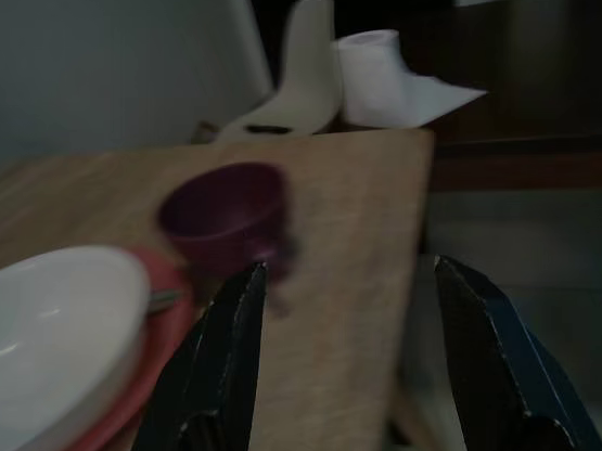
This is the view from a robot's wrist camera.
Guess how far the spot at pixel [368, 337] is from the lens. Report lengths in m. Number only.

0.256

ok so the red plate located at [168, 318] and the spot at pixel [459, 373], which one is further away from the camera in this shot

red plate located at [168, 318]

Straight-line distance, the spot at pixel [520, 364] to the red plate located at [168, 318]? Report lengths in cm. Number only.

24.8

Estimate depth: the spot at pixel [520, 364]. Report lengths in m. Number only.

0.067

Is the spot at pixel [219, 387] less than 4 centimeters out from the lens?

No.

